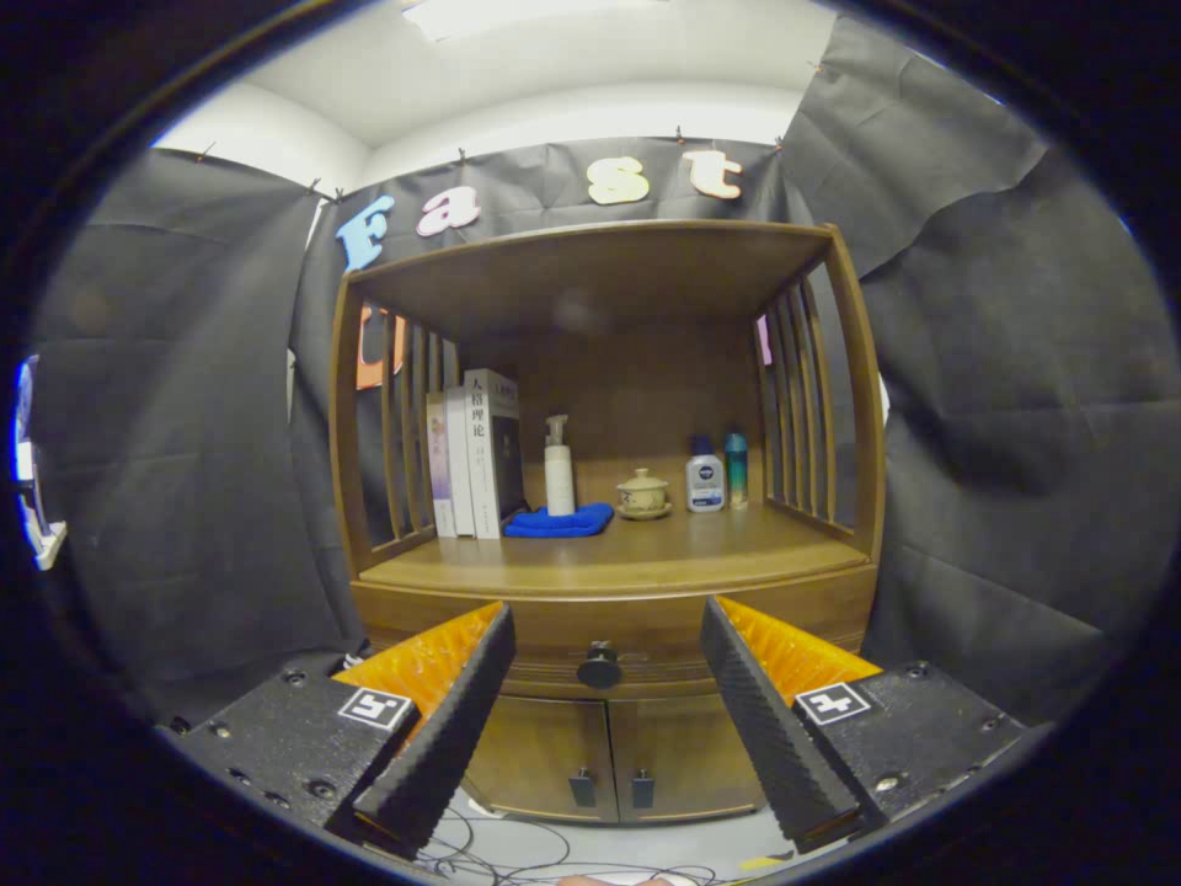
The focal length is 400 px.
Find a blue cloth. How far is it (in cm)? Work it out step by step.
Pixel: (534, 524)
Edges: (505, 528), (612, 517)
Apparent size = sqrt((612 - 505)**2 + (528 - 517)**2) = 108 px
True size ~ 15.6 cm
Distance = focal length * true size / apparent size = 400 * 15.6 / 108 = 57.8 cm
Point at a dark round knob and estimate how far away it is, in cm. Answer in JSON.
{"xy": [600, 672], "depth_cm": 27.8}
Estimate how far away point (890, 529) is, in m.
0.807
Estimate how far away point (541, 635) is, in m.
0.317
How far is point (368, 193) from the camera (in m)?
1.014
